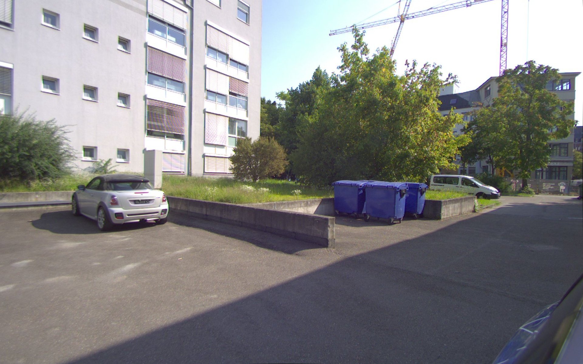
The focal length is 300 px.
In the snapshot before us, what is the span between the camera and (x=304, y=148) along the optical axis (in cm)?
1664

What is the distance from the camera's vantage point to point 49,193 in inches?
398

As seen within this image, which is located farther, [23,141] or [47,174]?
[47,174]

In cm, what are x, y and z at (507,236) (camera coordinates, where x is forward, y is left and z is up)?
(829, -604, -154)

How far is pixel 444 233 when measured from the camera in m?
8.30

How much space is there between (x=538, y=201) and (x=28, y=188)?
28.5 metres

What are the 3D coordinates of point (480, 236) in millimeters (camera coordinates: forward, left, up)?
(8152, -5216, -1507)

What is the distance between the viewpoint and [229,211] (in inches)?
322

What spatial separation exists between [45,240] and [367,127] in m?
13.4

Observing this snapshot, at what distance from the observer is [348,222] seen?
9785 mm

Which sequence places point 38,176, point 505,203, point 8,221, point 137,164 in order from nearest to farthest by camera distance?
point 8,221
point 38,176
point 137,164
point 505,203

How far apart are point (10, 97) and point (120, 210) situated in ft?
36.0

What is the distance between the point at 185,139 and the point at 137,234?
46.5ft

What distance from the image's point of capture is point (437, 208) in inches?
449

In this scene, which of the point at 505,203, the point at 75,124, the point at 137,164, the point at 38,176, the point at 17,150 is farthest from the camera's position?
the point at 505,203

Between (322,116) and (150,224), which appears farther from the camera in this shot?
(322,116)

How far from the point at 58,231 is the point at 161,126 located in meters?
12.7

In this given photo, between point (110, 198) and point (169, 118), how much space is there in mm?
13034

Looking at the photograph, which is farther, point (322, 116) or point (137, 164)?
point (137, 164)

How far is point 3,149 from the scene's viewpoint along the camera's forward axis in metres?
9.33

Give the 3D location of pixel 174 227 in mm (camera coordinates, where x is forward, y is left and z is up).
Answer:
(8083, 3026, -1273)

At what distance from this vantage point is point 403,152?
14569 mm

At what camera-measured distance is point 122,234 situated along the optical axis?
23.7 feet
